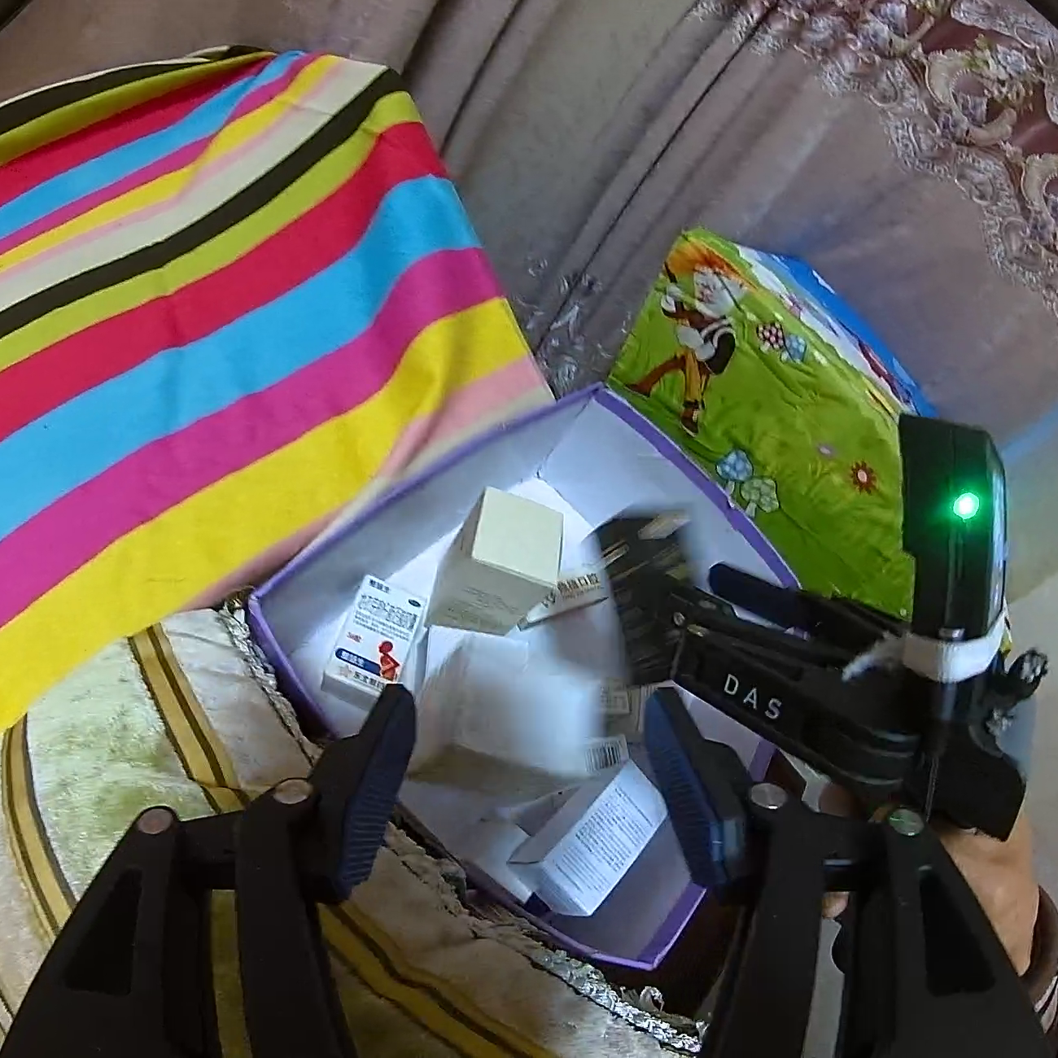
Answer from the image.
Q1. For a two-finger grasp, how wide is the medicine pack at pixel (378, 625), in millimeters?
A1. 42 millimeters, roughly.

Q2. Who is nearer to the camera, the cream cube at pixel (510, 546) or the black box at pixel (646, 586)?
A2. The black box is in front.

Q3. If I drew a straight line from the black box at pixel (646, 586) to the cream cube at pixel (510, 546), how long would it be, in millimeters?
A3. Straight line: 88 millimeters.

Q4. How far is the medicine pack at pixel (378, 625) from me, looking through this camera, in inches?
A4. Somewhere near 10.7 inches.

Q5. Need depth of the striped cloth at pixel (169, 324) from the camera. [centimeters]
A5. Looks like 22.7 centimeters.

